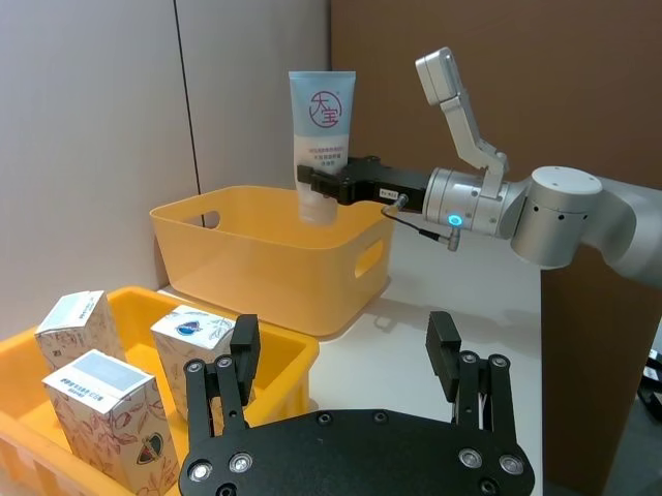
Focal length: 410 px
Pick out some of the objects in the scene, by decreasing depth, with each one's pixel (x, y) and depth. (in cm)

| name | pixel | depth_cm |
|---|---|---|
| light orange plastic basket | [243, 249] | 45.9 |
| patterned cardboard box | [81, 322] | 30.9 |
| patterned cardboard box | [186, 334] | 29.5 |
| yellow plastic crate | [35, 453] | 24.1 |
| patterned cardboard box | [110, 412] | 22.8 |

